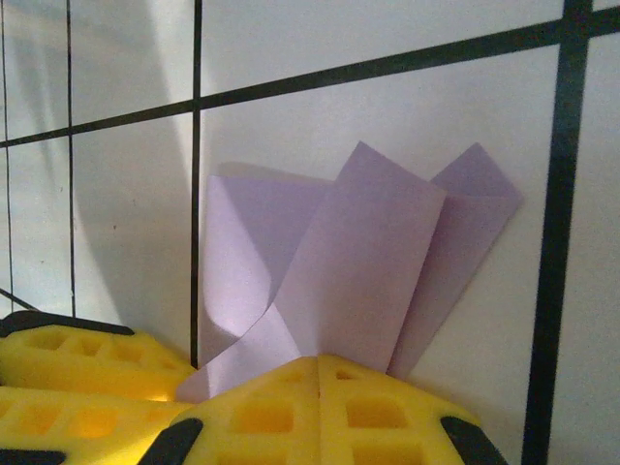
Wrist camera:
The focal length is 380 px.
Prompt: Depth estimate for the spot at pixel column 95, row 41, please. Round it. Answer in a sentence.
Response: Measured from the camera, the spot at pixel column 95, row 41 is 0.16 m away.

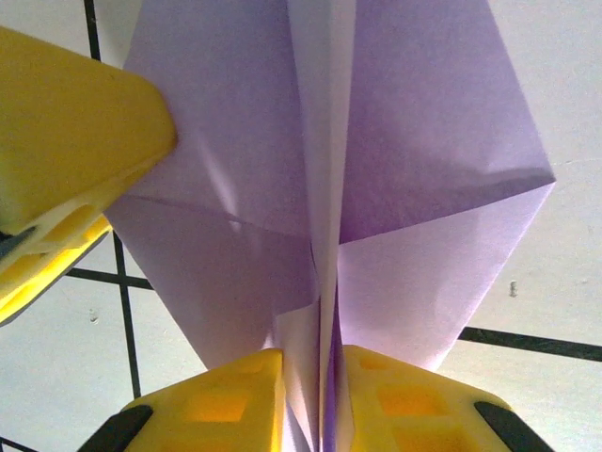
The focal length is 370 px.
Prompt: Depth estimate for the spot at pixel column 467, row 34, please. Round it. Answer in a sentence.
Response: Measured from the camera, the spot at pixel column 467, row 34 is 0.08 m away.

